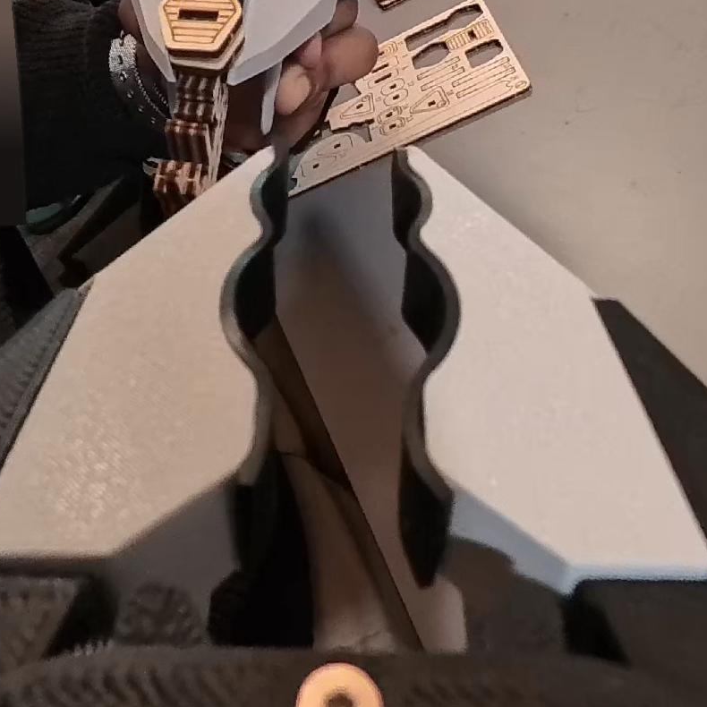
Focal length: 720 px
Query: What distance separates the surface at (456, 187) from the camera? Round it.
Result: 11 cm
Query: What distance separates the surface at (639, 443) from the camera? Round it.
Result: 8 cm
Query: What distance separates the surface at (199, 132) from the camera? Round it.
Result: 16 cm
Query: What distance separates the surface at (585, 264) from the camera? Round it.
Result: 24 cm
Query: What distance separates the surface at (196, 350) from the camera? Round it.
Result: 9 cm
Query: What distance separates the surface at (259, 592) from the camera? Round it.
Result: 23 cm
